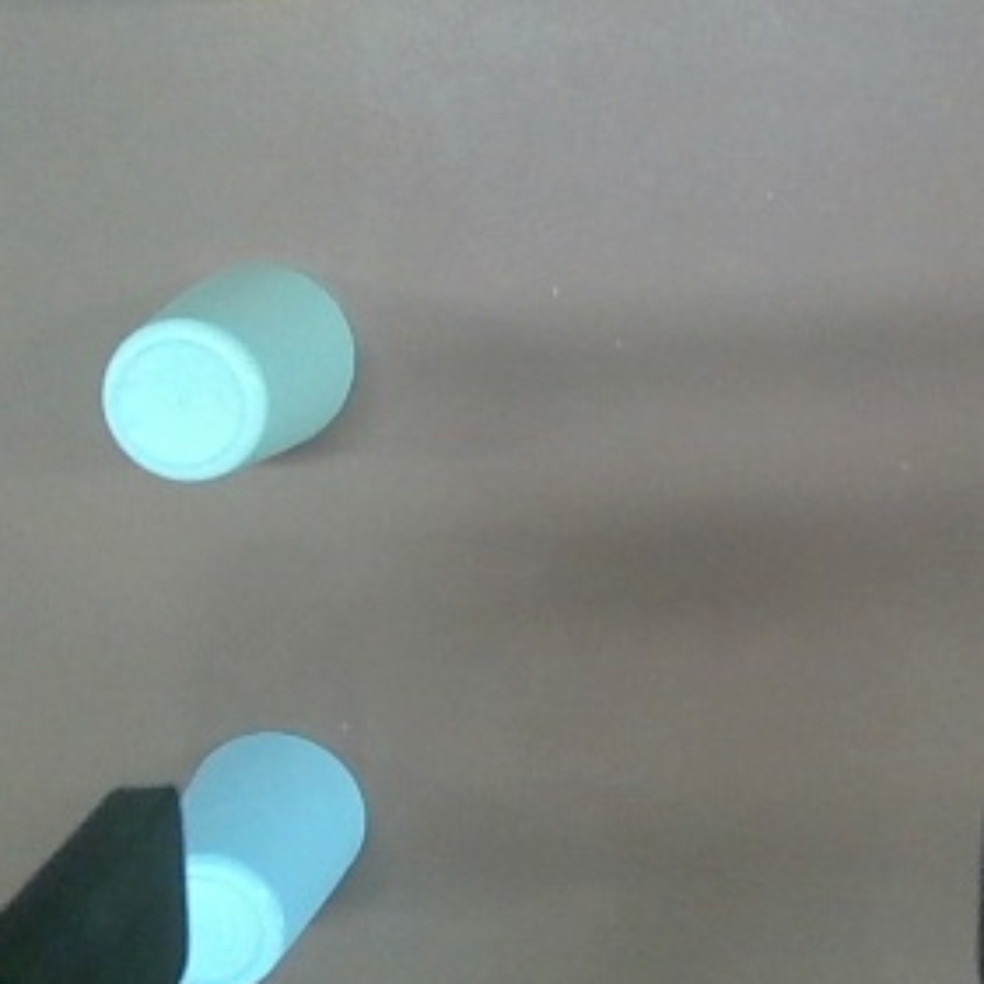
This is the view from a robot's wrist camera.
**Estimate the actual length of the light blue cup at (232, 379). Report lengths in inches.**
3.8 inches

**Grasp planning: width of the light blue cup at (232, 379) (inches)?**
2.6 inches

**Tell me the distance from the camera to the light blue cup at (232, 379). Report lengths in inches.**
17.9 inches

